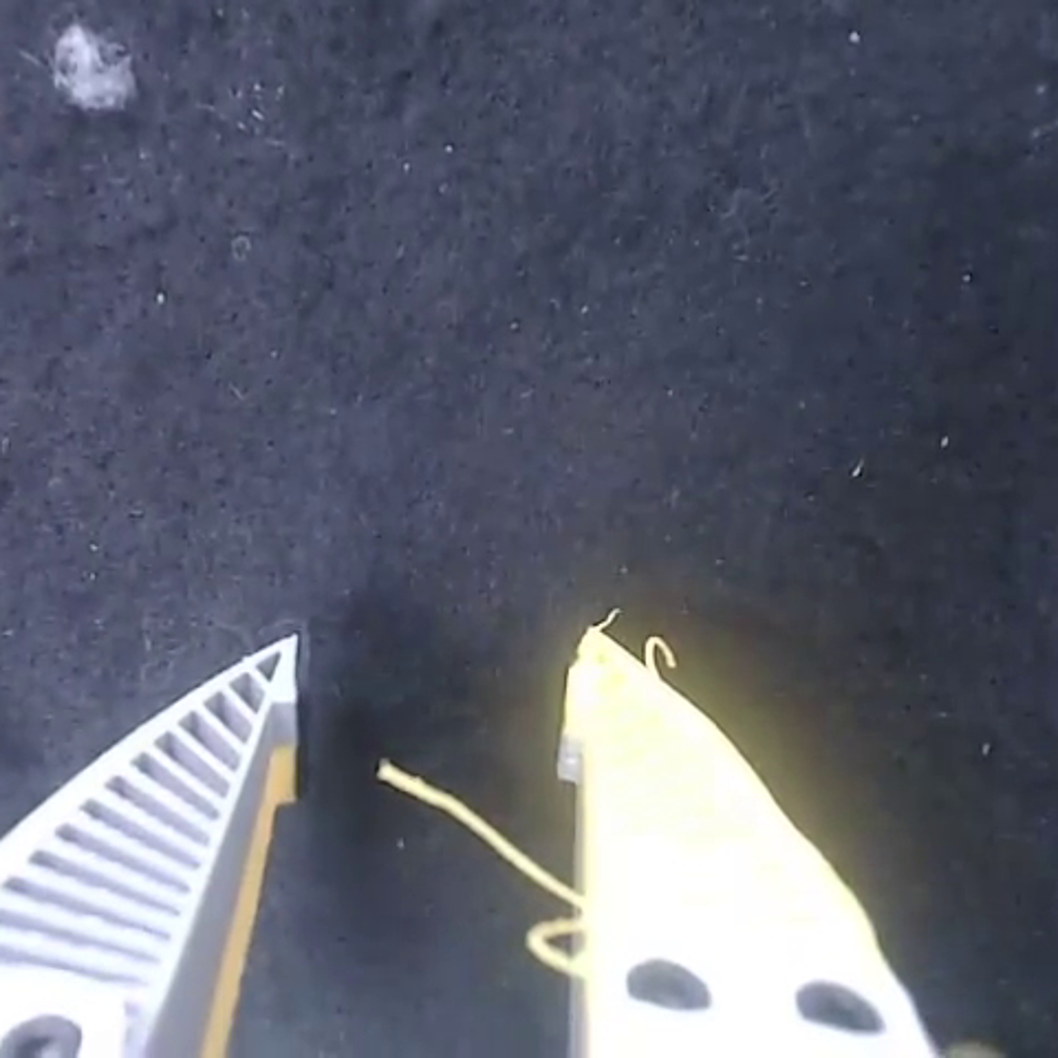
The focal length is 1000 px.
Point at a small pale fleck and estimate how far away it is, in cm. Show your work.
Pixel: (93, 62)
Edges: (54, 53), (135, 94)
Span in pixels = sqrt((135 - 54)^2 + (94 - 53)^2) = 91 px
Actual span: about 1.3 cm
Distance = focal length * actual span / span in pixels = 1000 * 1.3 / 91 = 14.3 cm
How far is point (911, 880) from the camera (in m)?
0.139
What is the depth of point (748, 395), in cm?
14.3
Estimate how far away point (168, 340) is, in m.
0.144
